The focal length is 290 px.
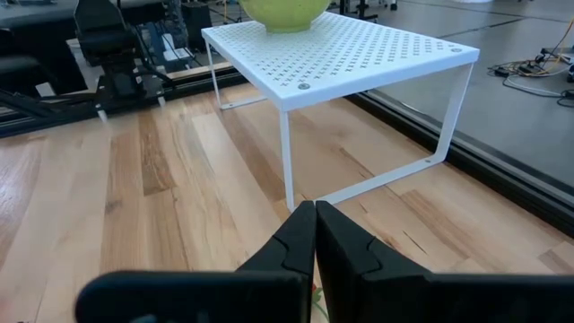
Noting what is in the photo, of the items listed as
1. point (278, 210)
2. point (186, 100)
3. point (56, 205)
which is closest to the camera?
point (278, 210)

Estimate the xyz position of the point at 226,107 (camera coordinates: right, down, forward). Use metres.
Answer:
(-0.116, -0.101, 0.538)

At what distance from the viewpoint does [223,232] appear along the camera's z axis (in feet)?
0.98

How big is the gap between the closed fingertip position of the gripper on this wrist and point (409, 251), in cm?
19.7

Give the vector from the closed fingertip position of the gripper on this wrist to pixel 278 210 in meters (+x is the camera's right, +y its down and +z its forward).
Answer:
(-0.022, 0.035, 0.211)

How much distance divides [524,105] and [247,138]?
2.80 m

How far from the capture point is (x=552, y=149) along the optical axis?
186.7 centimetres

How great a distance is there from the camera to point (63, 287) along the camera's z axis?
0.847 feet

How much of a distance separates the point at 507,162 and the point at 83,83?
3.061 ft

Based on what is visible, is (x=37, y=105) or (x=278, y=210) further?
(x=37, y=105)

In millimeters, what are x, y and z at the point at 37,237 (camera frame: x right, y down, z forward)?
(-270, 81, 309)

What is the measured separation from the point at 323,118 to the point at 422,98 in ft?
7.59

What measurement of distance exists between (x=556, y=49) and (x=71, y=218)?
4.41 m

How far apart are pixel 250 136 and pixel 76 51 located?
0.60 m

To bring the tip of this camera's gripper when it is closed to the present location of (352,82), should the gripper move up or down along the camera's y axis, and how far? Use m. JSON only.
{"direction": "up", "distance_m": 0.086}

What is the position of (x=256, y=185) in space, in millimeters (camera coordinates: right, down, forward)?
(-39, 29, 357)

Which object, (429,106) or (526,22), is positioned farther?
(526,22)

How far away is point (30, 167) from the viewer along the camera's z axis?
16.51 inches

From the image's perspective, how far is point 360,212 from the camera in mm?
310

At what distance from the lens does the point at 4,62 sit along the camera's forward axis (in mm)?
639

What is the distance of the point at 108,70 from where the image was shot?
515mm

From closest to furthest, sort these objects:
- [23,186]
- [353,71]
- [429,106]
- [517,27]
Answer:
[353,71] → [23,186] → [429,106] → [517,27]

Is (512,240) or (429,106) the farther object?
(429,106)

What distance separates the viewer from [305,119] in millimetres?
485

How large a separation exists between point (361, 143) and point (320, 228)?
350 mm

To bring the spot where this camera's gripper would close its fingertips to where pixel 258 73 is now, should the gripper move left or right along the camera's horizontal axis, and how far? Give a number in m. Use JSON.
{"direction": "left", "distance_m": 0.039}

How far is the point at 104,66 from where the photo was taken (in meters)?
0.51
